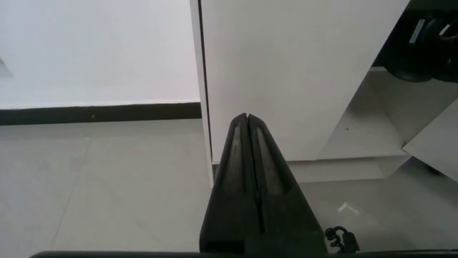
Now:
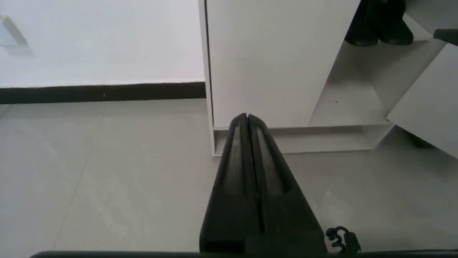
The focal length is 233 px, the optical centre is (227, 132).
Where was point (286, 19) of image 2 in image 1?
[296, 52]
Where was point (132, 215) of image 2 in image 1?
out of view
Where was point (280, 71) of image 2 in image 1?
[288, 106]
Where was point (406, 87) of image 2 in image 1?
[430, 120]
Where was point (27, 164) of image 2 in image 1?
[5, 196]
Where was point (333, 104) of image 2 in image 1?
[344, 132]
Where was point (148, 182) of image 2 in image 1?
[138, 218]
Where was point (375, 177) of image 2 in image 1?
[389, 211]
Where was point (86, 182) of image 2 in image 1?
[70, 218]
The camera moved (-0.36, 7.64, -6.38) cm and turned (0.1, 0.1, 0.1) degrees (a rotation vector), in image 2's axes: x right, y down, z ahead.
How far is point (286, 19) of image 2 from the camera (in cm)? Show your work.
Match in image 1: (296, 52)
Lens distortion: small
Corrected for the turn = (296, 52) rotated by (-0.1, -0.1, -0.1) degrees = (295, 52)
Shift in y = 52 − 19 = 33 px
Pixels from centre = 52 − 132 = -80 px
Depth = (focal length × move down − pixels from centre × move ahead) / shift = (233 × 7.64 − (-80) × (-6.38)) / 33 = (1780.12 − 510.4) / 33 = 1269.72 / 33 = 38.5 cm
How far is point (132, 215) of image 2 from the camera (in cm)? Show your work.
Match in image 1: out of view, so can't triangulate
Estimated depth ≈ 57.5 cm
